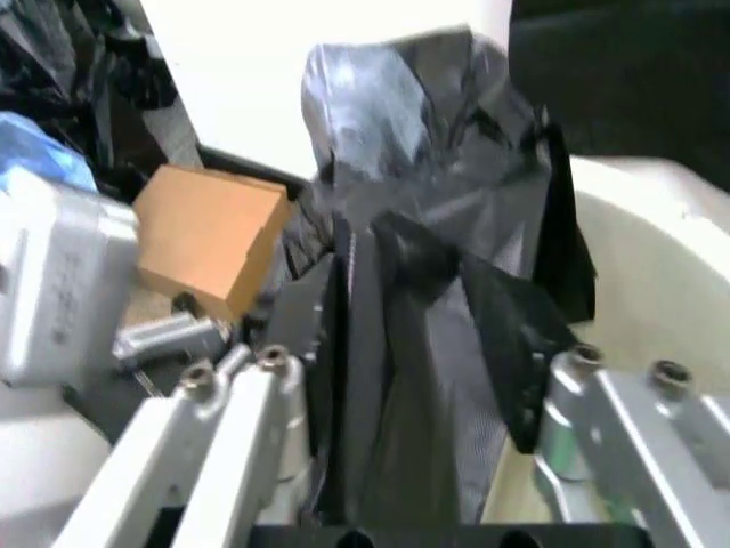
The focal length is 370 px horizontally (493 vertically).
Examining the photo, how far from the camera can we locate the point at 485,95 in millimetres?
154

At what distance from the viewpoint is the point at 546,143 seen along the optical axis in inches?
5.90

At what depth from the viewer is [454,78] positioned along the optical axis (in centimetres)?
15.6

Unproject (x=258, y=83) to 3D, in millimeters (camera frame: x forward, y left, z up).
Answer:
(599, 164, 234)

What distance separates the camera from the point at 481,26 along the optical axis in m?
0.379

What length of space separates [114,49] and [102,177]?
0.371 metres

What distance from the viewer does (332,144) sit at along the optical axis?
6.40 inches

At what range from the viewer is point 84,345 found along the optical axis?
0.111m

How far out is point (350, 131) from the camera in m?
0.161

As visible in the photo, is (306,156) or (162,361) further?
(306,156)

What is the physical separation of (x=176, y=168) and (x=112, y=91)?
0.215m

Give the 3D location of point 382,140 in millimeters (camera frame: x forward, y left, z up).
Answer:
(156, -10, 43)

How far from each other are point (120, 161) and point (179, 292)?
0.287m

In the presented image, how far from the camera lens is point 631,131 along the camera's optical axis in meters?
0.346

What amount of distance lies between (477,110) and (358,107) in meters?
0.051

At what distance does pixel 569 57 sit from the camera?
322mm

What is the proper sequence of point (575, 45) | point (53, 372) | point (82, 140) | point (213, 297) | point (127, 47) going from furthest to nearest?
1. point (127, 47)
2. point (82, 140)
3. point (213, 297)
4. point (575, 45)
5. point (53, 372)

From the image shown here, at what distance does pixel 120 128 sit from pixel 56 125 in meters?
0.106

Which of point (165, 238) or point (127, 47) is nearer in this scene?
point (165, 238)

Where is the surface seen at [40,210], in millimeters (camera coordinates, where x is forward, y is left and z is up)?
(95, 82, 13)

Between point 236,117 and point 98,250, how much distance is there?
0.629 metres

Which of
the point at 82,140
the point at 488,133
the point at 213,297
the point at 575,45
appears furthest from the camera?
the point at 82,140
